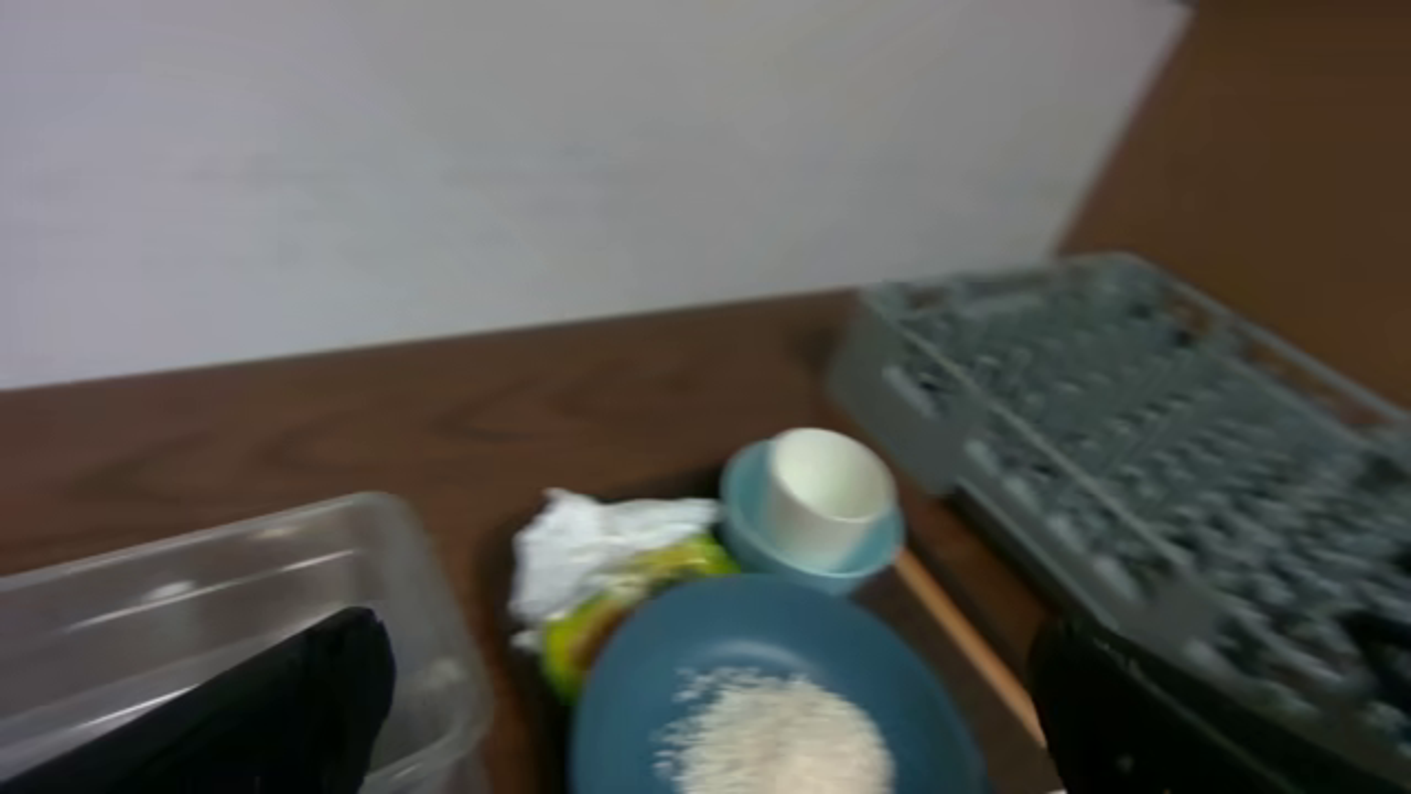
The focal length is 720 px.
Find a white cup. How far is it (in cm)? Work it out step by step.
Pixel: (830, 488)
Edge pixels: (822, 568), (836, 432)
Size in the image = √((836 − 822)² + (568 − 432)²) = 137 px
Real size ≈ 8.6 cm
Distance = focal length × real size ÷ size in the image = 720 × 8.6 ÷ 137 = 45.2 cm
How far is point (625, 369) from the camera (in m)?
0.623
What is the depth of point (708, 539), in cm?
46.2
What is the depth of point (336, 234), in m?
0.498
